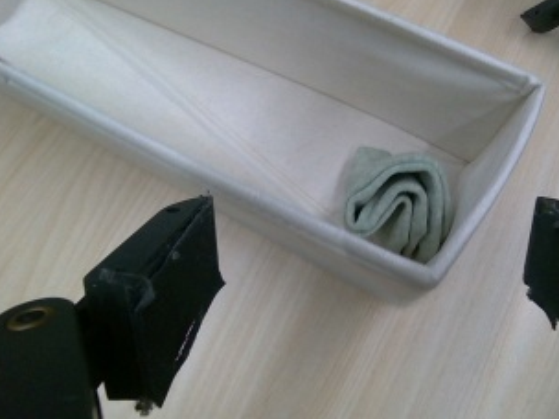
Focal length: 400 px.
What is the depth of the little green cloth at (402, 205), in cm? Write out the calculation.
Actual span ≈ 4.5 cm
Edges: (347, 199), (451, 211)
Span in the image = √((451 − 347)² + (211 − 199)²) = 105 px
Distance = focal length × actual span ÷ span in the image = 400 × 4.5 ÷ 105 = 17.1 cm
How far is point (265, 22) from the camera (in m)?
0.232
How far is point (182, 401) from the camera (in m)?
0.229
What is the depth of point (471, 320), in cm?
23.4
